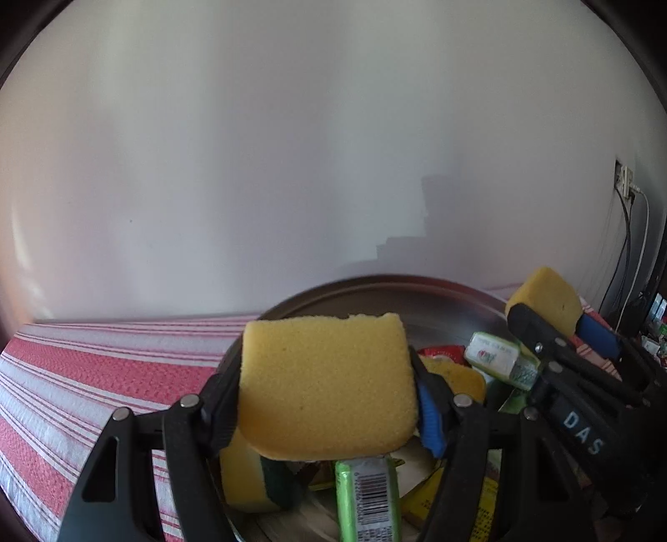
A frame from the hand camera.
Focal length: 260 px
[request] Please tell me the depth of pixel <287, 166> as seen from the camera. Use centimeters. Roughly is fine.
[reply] 25 centimeters
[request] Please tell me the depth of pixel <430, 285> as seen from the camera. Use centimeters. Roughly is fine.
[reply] 24 centimeters
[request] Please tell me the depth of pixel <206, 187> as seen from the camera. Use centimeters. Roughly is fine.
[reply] 24 centimeters
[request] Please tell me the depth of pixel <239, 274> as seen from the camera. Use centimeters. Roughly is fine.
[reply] 30 centimeters
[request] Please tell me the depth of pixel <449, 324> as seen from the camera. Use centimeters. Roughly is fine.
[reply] 23 centimeters
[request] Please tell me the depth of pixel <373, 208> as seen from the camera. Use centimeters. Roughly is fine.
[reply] 28 centimeters
